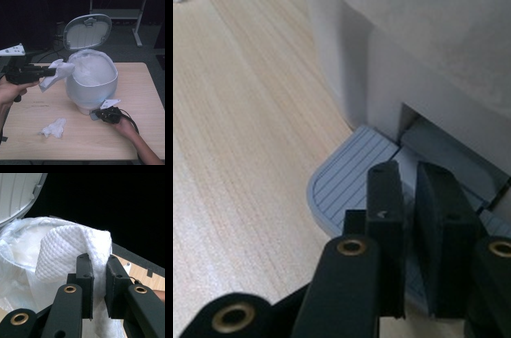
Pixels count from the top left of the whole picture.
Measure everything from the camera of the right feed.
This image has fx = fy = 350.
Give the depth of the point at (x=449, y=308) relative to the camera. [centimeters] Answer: 7.2 centimeters.
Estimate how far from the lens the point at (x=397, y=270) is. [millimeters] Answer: 72 millimeters.
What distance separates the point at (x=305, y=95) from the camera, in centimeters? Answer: 15.0 centimeters.
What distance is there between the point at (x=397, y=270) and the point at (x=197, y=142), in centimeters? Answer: 10.1 centimeters.
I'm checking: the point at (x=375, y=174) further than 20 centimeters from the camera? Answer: No.
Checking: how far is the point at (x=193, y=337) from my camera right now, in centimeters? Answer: 5.2 centimeters.
